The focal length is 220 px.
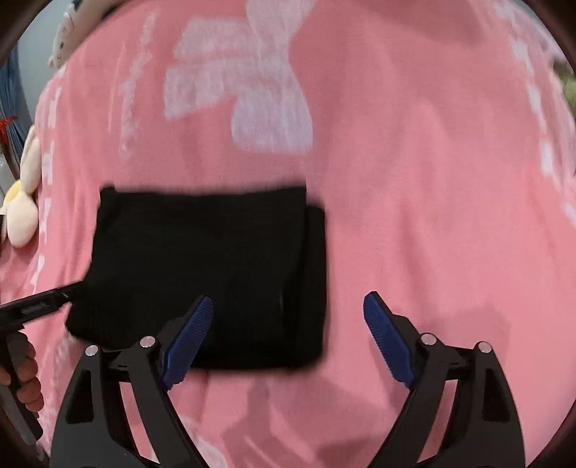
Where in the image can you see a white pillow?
(68,32)

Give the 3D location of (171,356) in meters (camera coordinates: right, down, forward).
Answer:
(-0.042, 0.045, 0.065)

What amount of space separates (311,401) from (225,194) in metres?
0.213

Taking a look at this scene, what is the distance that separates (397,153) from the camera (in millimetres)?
215

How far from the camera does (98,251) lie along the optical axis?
206 mm

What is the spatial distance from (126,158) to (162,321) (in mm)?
259

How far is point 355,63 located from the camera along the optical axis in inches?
8.43

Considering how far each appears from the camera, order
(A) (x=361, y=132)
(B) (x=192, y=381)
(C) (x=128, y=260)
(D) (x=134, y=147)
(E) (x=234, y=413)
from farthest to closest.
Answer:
(D) (x=134, y=147) → (A) (x=361, y=132) → (C) (x=128, y=260) → (B) (x=192, y=381) → (E) (x=234, y=413)

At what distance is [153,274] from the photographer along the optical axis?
0.598 ft

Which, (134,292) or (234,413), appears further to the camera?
(134,292)

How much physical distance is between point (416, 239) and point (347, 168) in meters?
0.106

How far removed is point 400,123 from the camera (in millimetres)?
216

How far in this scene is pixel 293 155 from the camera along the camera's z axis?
249mm

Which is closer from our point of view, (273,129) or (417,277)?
(417,277)

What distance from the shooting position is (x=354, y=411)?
0.354 feet

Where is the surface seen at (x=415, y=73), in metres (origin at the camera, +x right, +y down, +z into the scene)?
(0.177, -0.221, 0.204)

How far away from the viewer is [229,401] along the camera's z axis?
0.143m

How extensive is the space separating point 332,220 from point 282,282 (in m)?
0.090
